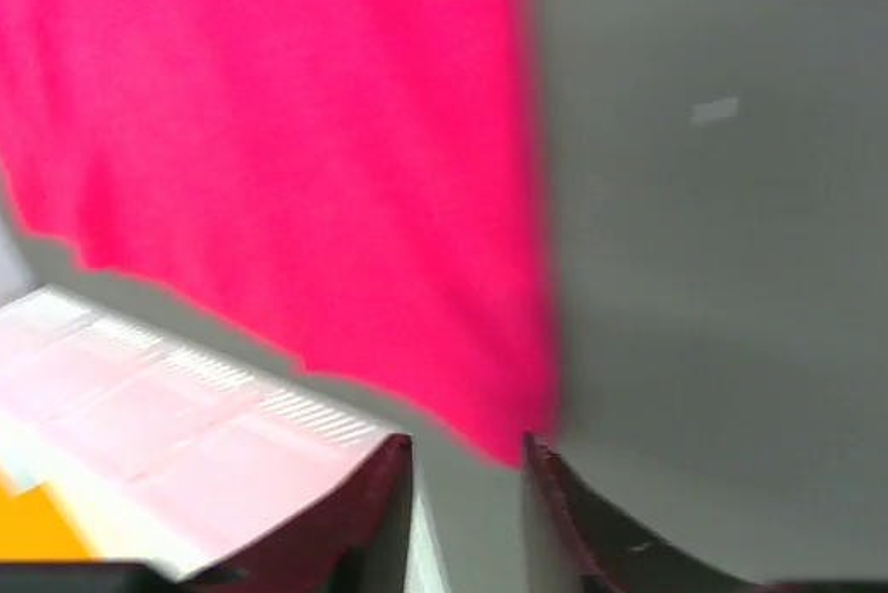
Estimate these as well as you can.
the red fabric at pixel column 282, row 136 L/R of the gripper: left
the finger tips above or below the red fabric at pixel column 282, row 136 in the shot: below
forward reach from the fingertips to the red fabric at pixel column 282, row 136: 0.112 m
